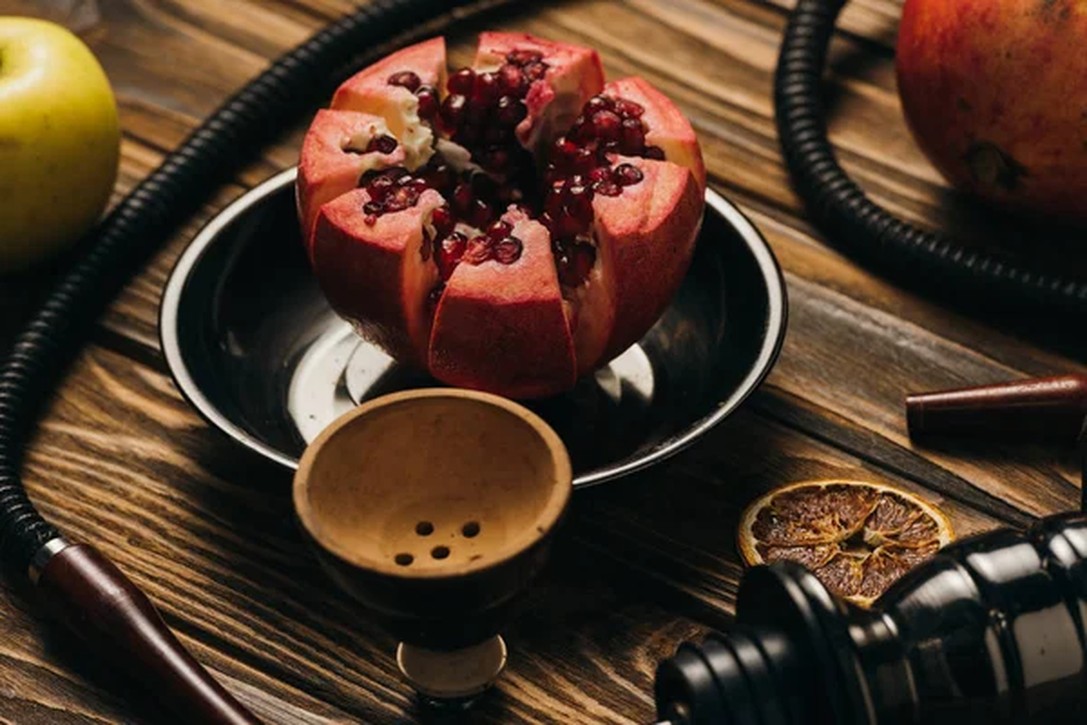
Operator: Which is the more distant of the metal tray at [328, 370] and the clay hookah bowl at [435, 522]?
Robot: Looks like the metal tray.
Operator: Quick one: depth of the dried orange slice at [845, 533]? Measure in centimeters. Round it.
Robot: It's roughly 63 cm from the lens.
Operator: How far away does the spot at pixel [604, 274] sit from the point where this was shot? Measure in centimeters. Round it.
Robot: The spot at pixel [604, 274] sits about 63 cm away.
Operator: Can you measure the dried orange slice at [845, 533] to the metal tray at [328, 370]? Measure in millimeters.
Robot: Roughly 160 mm in a straight line.
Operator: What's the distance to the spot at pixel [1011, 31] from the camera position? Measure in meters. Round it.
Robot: Its depth is about 0.68 m.
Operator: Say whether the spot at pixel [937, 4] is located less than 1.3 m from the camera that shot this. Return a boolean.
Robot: true
